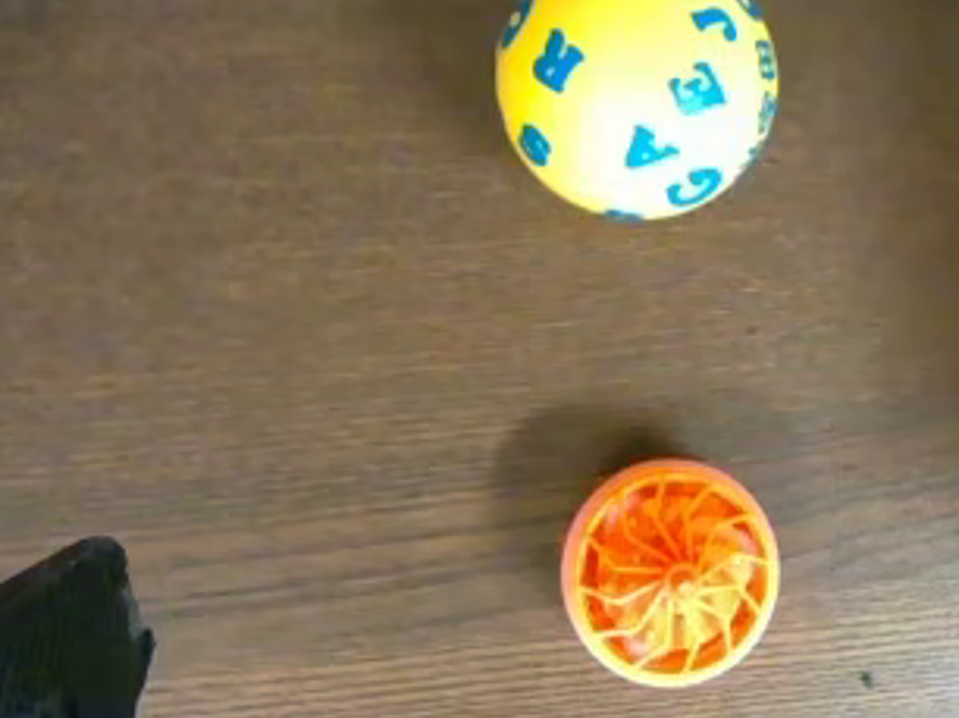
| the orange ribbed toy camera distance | 23.3 cm |
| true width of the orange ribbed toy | 5.2 cm |
